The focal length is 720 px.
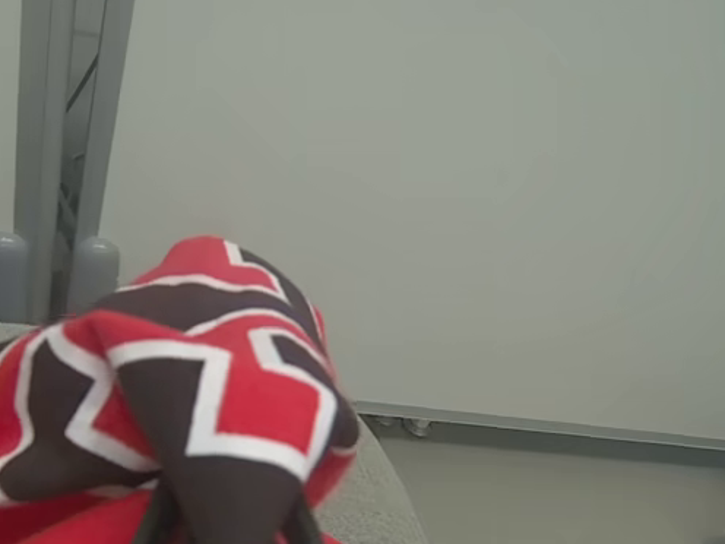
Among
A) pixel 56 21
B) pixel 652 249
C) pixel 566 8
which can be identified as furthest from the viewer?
pixel 652 249

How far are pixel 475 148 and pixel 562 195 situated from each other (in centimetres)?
9.7

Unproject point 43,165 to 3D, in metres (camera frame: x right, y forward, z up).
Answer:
(-0.241, 0.531, 0.083)

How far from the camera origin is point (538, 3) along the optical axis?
57.6cm

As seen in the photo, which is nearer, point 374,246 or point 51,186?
point 51,186

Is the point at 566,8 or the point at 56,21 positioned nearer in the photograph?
the point at 56,21

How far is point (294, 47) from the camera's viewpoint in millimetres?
547

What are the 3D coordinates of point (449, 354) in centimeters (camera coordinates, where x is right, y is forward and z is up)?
(8.6, 76.2, -8.5)

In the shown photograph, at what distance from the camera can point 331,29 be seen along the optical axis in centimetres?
54.8

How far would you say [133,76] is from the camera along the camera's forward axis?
0.523m

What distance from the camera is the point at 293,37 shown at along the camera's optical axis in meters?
0.543

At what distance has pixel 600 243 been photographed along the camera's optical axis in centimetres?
71.5

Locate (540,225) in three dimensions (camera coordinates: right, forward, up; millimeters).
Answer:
(151, 694, 37)

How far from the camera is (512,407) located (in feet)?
2.699

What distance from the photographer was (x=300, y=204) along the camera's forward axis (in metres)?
0.623

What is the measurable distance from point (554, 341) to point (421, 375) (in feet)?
0.440

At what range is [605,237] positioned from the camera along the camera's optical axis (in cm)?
71.4

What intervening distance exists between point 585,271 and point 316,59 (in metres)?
0.333

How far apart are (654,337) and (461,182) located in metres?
0.293

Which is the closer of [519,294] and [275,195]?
[275,195]

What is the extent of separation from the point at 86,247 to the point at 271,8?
8.99 inches

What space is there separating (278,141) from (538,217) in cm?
24.7

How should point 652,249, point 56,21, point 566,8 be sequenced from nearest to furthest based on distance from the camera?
point 56,21
point 566,8
point 652,249
